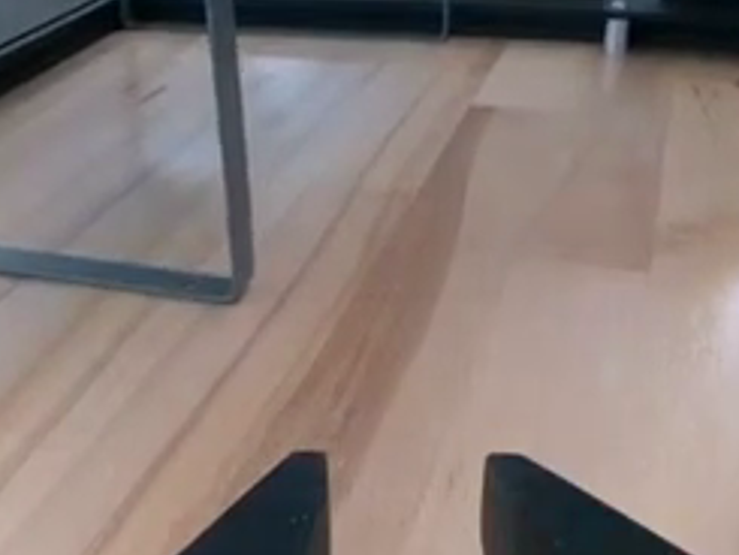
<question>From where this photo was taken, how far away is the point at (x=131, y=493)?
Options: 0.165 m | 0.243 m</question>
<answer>0.243 m</answer>
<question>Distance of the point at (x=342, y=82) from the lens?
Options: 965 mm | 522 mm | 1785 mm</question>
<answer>522 mm</answer>
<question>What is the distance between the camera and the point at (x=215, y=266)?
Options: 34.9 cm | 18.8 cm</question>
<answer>34.9 cm</answer>
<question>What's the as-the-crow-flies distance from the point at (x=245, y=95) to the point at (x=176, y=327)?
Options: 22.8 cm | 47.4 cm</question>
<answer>22.8 cm</answer>
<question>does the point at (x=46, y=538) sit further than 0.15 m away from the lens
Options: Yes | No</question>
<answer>Yes</answer>
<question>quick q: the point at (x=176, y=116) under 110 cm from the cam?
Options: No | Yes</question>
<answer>Yes</answer>
